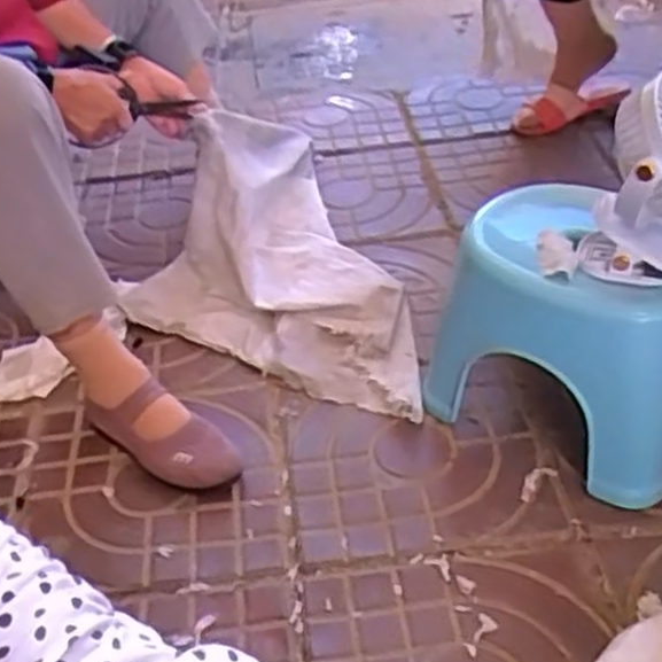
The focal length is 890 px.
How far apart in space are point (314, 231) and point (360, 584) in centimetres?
66.4

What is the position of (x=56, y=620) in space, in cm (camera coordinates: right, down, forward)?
(-9.8, 10.4, 31.7)

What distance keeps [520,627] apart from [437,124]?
3.755 feet

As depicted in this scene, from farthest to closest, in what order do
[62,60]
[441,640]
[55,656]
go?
[62,60] → [441,640] → [55,656]

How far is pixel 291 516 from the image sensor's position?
1.021m

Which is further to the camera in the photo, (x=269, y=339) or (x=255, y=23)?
(x=255, y=23)

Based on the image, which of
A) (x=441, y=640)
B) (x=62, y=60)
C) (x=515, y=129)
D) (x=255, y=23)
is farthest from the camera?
(x=255, y=23)

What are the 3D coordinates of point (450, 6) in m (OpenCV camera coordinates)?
(0.308, -0.838, 2.317)

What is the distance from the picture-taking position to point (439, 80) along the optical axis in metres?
1.993

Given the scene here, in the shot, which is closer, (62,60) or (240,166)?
(62,60)

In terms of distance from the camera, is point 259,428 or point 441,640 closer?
point 441,640

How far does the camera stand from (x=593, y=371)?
93.6 cm

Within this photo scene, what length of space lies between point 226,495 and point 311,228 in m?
0.549

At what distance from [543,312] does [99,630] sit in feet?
2.324

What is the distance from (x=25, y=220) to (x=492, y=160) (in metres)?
0.986

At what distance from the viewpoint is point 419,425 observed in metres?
1.109

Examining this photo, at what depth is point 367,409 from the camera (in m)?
1.134

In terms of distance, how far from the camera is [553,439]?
3.638 feet

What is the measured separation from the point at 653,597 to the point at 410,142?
105.1 cm

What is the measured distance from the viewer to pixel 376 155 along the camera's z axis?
5.609 ft

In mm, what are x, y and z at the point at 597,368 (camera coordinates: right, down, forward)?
(277, 40, 934)

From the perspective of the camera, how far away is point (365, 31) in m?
2.213

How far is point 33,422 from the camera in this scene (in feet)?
3.869
